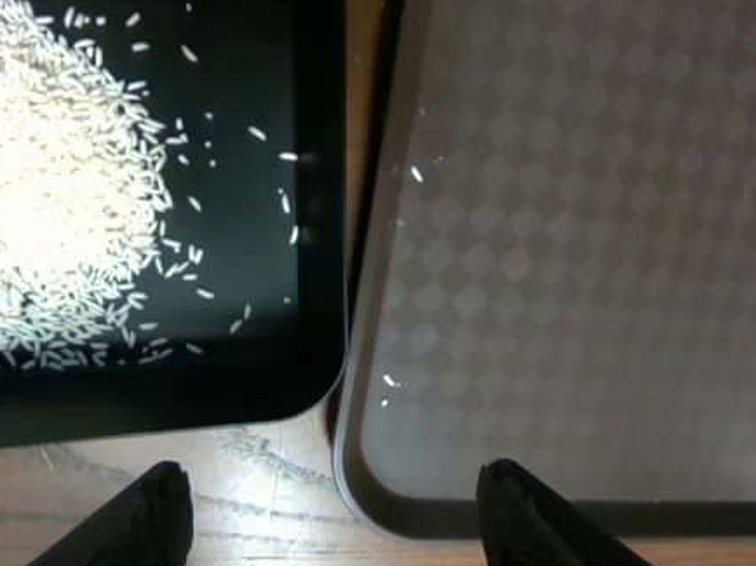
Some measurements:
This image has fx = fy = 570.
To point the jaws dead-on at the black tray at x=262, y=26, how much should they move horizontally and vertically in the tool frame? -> 2.3 cm left, 6.8 cm up
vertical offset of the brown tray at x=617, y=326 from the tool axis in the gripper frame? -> 5.5 cm down
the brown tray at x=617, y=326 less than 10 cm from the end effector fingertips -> nope
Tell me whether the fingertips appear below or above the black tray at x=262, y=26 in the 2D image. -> below
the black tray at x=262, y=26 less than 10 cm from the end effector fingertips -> nope
